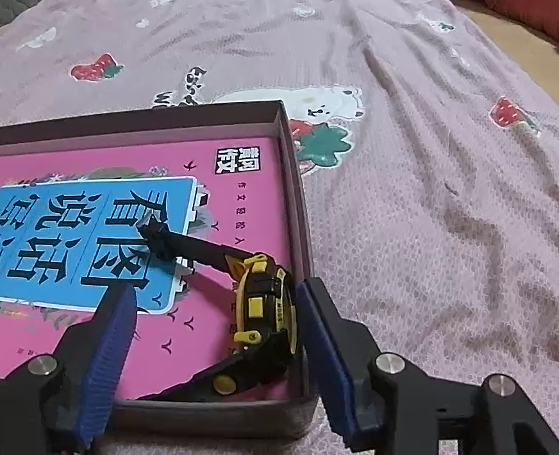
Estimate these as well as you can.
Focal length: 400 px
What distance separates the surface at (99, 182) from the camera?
The surface at (99, 182) sits 25.9 centimeters from the camera.

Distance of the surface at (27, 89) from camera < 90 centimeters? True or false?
true

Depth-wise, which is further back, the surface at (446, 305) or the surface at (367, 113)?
Of the two, the surface at (446, 305) and the surface at (367, 113), the farther is the surface at (367, 113).

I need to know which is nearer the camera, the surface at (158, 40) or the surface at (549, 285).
Of the surface at (549, 285) and the surface at (158, 40), the one nearer the lens is the surface at (549, 285).

